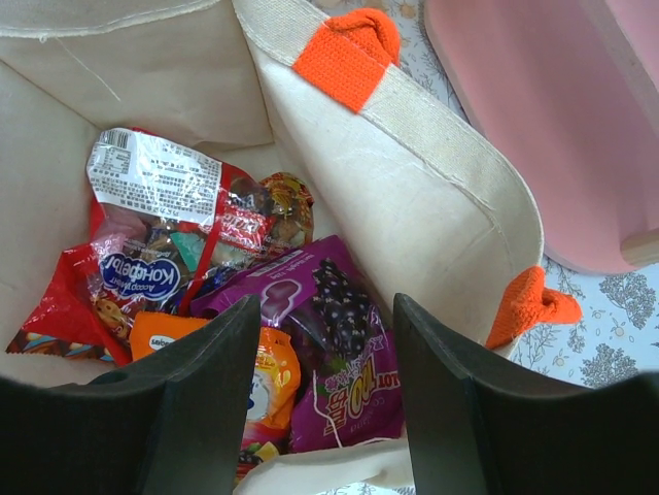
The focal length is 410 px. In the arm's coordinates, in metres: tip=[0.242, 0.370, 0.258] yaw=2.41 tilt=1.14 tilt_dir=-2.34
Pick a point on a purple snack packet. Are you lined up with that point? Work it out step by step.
Purple snack packet: at (314, 298)
Going straight down, the gripper lands at: (313, 329)
Offset right in the image ≈ 0.000 m
Offset up in the image ≈ 0.021 m
Image right, in the arm's axes = (cos(yaw), sin(yaw)) = (cos(2.41), sin(2.41)) = (-0.744, 0.668)
Image up, in the arm's axes = (-sin(yaw), cos(yaw)) = (-0.668, -0.744)
Move = offset right * image right + offset up * image up = 0.000 * (-0.744, 0.668) + 0.021 * (-0.668, -0.744) = (-0.014, -0.016) m
Goal = tip + move = (0.242, 0.370) + (-0.014, -0.016) = (0.228, 0.354) m
Length of the move = sqrt((-0.014)^2 + (-0.016)^2) = 0.021 m
Lined up (within 0.02 m)? 0.021 >= 0.02, so no
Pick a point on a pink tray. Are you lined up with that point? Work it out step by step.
Pink tray: at (554, 77)
Going straight down, the gripper lands at: (313, 329)
Offset right in the image ≈ 0.258 m
Offset up in the image ≈ 0.274 m
Image right, in the arm's axes = (cos(yaw), sin(yaw)) = (cos(2.41), sin(2.41)) = (-0.744, 0.668)
Image up, in the arm's axes = (-sin(yaw), cos(yaw)) = (-0.668, -0.744)
Move = offset right * image right + offset up * image up = 0.258 * (-0.744, 0.668) + 0.274 * (-0.668, -0.744) = (-0.375, -0.032) m
Goal = tip + move = (0.242, 0.370) + (-0.375, -0.032) = (-0.133, 0.338) m
Length of the move = sqrt((-0.375)^2 + (-0.032)^2) = 0.376 m
Lined up (within 0.02 m)? 0.376 >= 0.02, so no
